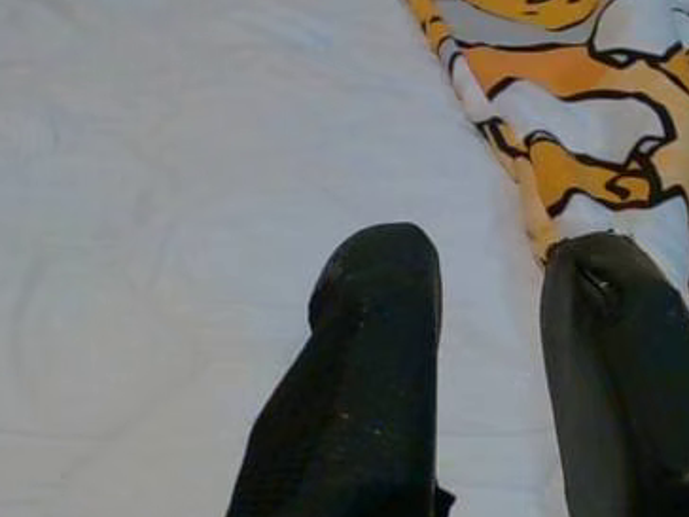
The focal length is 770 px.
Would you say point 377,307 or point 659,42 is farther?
point 659,42

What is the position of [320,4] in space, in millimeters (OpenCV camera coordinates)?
(-18, -196, 596)

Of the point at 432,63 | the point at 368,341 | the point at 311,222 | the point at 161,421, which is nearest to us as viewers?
the point at 368,341

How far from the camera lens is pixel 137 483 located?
1.048ft

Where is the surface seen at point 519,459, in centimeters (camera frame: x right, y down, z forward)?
(6.9, 7.9, 30.5)

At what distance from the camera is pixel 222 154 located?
0.47m

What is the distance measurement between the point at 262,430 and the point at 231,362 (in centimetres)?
28.9

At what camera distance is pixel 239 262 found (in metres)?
0.40

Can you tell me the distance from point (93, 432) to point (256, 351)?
0.240 feet

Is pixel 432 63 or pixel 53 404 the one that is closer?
pixel 53 404

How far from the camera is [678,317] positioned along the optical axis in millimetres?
74

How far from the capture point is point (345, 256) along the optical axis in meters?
0.09

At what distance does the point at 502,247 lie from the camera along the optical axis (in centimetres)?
38.5

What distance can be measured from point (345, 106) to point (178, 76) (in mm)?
128

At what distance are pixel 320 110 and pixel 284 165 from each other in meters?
0.06

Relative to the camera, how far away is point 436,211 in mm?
409

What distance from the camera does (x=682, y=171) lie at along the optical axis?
36.1cm

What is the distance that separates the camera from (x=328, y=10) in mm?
589

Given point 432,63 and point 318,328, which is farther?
point 432,63

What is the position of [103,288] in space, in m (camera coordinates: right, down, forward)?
(-0.117, 0.014, 0.395)

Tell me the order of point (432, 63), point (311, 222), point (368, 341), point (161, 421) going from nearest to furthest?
1. point (368, 341)
2. point (161, 421)
3. point (311, 222)
4. point (432, 63)

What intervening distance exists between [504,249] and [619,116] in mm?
100

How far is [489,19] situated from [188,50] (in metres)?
0.22
